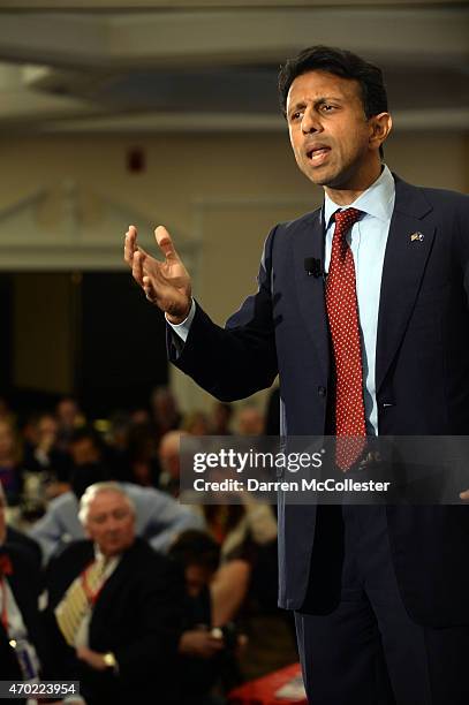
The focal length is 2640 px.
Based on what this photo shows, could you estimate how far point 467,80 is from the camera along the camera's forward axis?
21.6 meters

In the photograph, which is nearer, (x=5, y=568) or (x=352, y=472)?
(x=352, y=472)

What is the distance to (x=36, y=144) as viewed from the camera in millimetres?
27594

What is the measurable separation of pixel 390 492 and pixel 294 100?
61 cm

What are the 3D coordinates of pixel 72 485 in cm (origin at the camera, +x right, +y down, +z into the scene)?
(-83, 68, 1350)

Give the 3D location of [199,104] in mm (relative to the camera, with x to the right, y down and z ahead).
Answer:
(-300, -2152, 22891)

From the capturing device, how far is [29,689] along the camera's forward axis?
6.07 metres

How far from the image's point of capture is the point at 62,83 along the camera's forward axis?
20812mm

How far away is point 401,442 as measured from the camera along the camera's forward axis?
379 cm

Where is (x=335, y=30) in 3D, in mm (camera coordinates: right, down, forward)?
(677, -2151, 17641)

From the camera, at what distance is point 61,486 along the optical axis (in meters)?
16.7

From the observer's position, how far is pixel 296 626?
156 inches

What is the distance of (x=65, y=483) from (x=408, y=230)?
44.7 feet

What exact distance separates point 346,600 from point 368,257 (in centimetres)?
53

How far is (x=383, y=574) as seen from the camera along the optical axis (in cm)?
374

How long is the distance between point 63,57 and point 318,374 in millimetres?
14500

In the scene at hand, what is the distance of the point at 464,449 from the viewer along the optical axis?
3.79 metres

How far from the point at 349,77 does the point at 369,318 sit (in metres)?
0.36

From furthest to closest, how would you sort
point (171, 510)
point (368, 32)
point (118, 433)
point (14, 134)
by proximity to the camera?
point (14, 134), point (118, 433), point (368, 32), point (171, 510)

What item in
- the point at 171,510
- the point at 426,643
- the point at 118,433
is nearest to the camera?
the point at 426,643

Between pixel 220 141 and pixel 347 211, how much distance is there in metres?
23.7

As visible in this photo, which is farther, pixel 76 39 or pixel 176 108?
pixel 176 108
